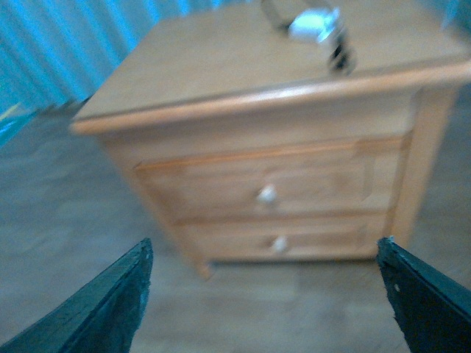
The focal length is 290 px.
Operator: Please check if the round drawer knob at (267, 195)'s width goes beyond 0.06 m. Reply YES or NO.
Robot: NO
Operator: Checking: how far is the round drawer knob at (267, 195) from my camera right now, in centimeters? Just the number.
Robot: 44.2
